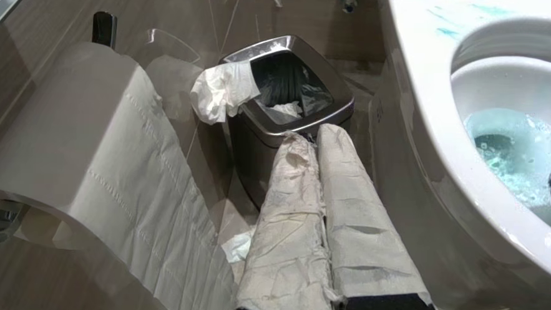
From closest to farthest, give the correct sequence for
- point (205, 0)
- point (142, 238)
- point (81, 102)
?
point (81, 102)
point (142, 238)
point (205, 0)

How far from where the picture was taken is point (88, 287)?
1.276ft

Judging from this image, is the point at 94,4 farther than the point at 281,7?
No

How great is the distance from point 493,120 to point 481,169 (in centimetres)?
30.9

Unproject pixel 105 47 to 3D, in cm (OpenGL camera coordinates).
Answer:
(-10.3, 6.5, -24.5)

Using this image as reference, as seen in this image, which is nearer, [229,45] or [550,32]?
[550,32]

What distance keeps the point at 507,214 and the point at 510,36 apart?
340 millimetres

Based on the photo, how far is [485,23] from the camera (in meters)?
0.58

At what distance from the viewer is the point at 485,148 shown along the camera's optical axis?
0.70m

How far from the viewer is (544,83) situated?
0.63 metres

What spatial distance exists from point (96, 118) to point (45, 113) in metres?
0.03

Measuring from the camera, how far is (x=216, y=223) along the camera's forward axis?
0.85 m

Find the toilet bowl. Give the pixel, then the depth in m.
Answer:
(425, 120), 0.473 m

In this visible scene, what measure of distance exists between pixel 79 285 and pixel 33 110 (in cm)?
21.8

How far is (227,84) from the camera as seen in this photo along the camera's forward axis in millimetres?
681

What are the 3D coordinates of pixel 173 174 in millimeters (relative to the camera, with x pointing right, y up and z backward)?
(-76, -14, -302)

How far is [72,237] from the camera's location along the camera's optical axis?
8.59 inches

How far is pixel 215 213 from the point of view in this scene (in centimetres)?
83.9
